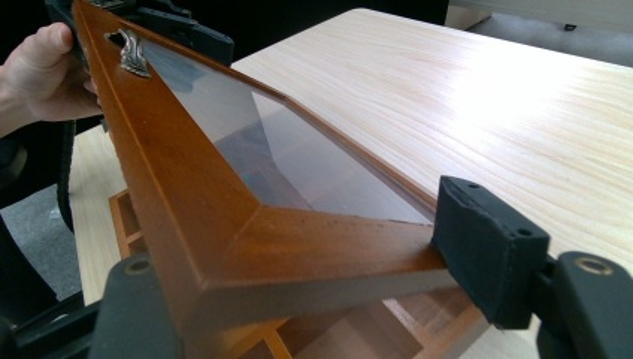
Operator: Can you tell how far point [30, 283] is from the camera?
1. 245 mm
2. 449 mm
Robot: 2
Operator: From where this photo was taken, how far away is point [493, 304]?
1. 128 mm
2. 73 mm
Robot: 2
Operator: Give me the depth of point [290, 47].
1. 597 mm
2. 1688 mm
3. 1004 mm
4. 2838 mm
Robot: 1
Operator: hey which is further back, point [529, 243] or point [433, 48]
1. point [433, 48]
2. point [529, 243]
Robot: 1
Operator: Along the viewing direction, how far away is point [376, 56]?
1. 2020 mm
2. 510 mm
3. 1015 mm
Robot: 2
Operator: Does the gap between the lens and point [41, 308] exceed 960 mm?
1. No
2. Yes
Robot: 1
